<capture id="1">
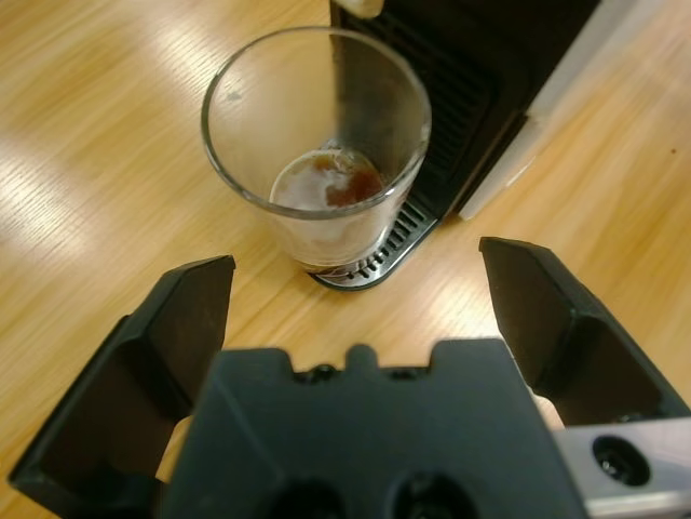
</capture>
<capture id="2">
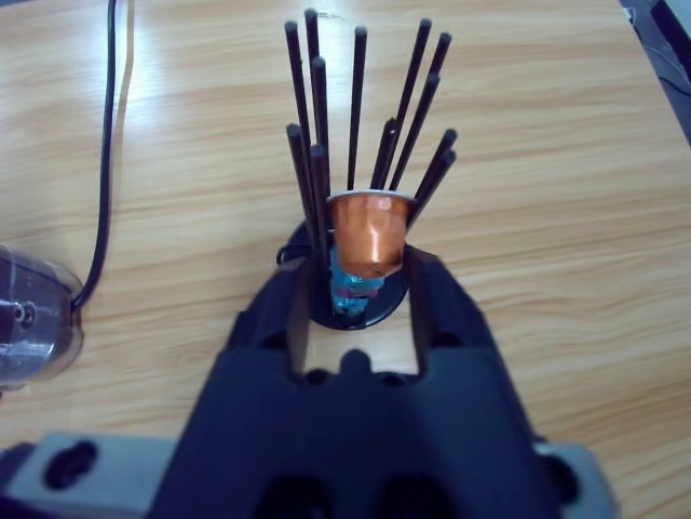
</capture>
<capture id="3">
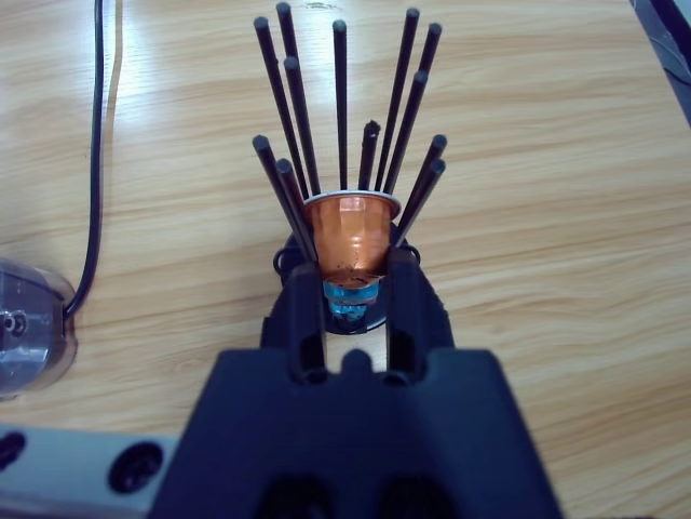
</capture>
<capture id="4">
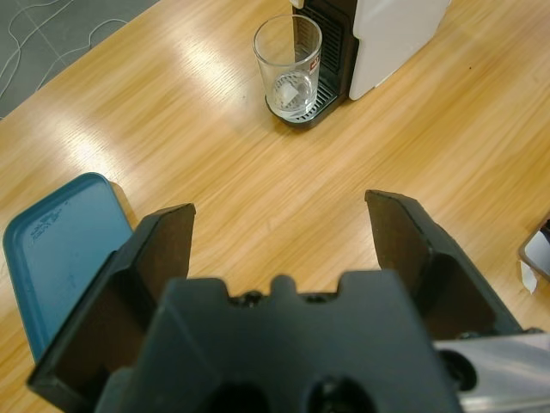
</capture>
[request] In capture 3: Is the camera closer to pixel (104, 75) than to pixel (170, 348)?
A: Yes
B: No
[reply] B
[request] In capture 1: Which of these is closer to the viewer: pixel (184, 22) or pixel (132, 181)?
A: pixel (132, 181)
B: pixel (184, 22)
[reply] A
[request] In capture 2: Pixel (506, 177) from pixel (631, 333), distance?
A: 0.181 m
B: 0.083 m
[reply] A
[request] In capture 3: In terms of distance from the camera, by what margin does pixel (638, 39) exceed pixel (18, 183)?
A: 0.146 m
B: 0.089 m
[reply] B
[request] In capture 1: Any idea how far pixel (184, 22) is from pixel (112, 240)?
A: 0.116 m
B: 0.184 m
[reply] B
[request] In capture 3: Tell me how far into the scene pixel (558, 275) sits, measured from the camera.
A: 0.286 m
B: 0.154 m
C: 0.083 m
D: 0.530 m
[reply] A
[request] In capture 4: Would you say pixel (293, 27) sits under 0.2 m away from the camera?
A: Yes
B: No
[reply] B
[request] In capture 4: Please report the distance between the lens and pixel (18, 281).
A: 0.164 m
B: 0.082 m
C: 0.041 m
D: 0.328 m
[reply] D
